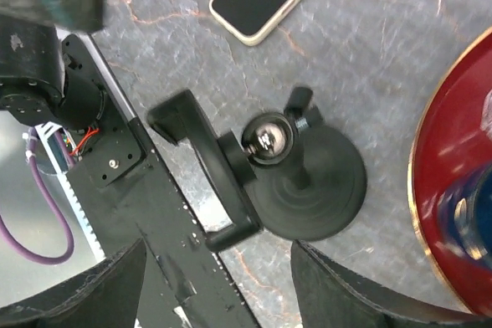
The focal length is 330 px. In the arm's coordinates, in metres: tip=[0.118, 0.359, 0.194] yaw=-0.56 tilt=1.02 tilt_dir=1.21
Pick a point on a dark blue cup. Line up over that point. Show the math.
Dark blue cup: pixel (464, 205)
Where the gripper would land: (218, 247)
Gap right in the picture ≈ 0.129 m
Gap up in the picture ≈ 0.023 m
Picture right, in the arm's axes = (cos(yaw), sin(yaw)) = (cos(-0.56), sin(-0.56)) = (0.847, -0.531)
Picture up, in the arm's axes = (-sin(yaw), cos(yaw)) = (0.531, 0.847)
Move = gap right × picture right + gap up × picture up = 0.129 × (0.847, -0.531) + 0.023 × (0.531, 0.847) = (0.121, -0.049) m
Goal = tip + move = (0.118, 0.359) + (0.121, -0.049) = (0.239, 0.310) m
Distance to move = √(0.121² + (-0.049)²) = 0.131 m
Lined up before moving (within 0.02 m)? 0.131 ≥ 0.02, so no
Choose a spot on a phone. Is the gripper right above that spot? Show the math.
Phone: pixel (251, 20)
Where the gripper would land: (218, 247)
Gap right in the picture ≈ -0.018 m (measured parallel to the ground, though from here the point appears right of the landing spot)
Gap up in the picture ≈ 0.226 m
Picture right, in the arm's axes = (cos(yaw), sin(yaw)) = (cos(-0.56), sin(-0.56)) = (0.847, -0.531)
Picture up, in the arm's axes = (-sin(yaw), cos(yaw)) = (0.531, 0.847)
Move = gap right × picture right + gap up × picture up = -0.018 × (0.847, -0.531) + 0.226 × (0.531, 0.847) = (0.105, 0.201) m
Goal = tip + move = (0.118, 0.359) + (0.105, 0.201) = (0.223, 0.560) m
Distance to move = √(0.105² + 0.201²) = 0.227 m
Lined up (within 0.02 m)? 0.227 ≥ 0.02, so no
